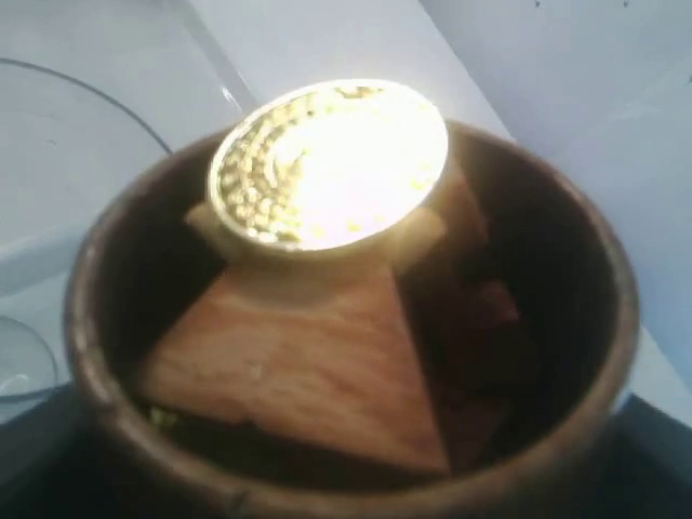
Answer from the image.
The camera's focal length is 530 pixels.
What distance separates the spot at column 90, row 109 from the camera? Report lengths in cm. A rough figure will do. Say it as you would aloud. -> Thirty-four centimetres
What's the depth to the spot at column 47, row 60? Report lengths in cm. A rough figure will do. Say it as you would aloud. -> Thirty-four centimetres
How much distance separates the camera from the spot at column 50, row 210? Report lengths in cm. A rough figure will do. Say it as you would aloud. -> Twenty-nine centimetres
